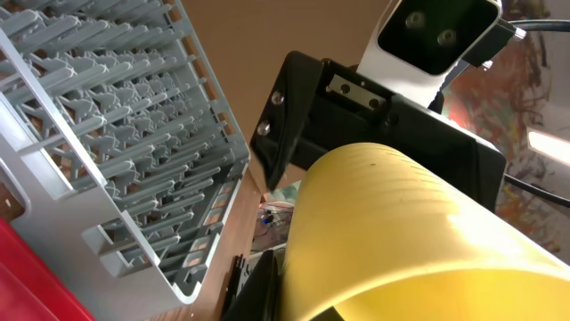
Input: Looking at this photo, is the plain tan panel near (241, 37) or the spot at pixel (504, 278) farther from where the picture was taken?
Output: plain tan panel near (241, 37)
